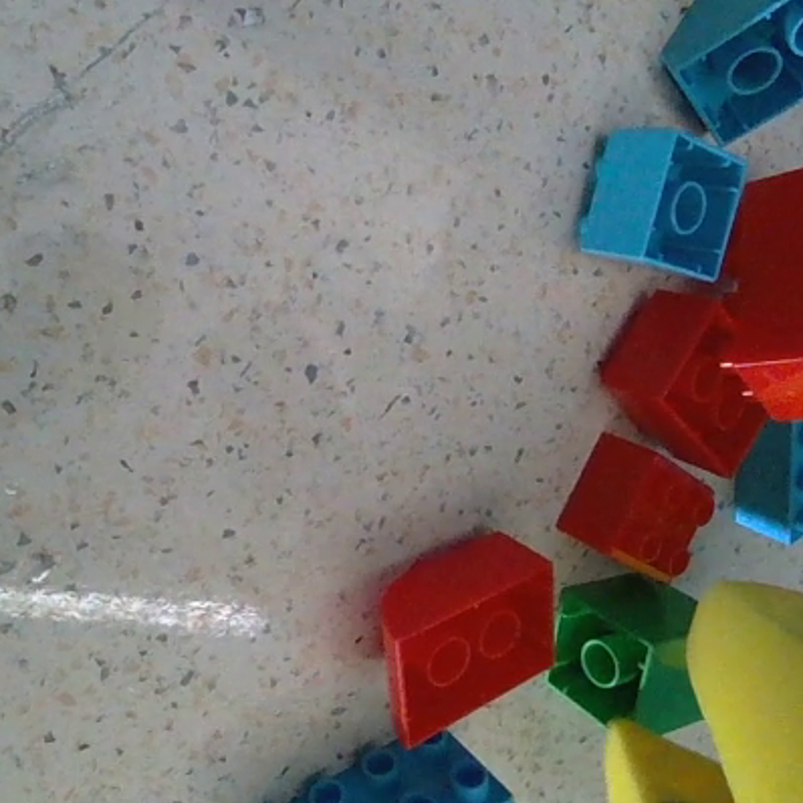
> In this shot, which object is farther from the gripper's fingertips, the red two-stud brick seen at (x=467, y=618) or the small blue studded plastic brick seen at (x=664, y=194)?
small blue studded plastic brick
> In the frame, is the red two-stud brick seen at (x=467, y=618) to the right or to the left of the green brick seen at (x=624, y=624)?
left
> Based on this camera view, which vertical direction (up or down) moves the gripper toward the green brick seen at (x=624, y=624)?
down
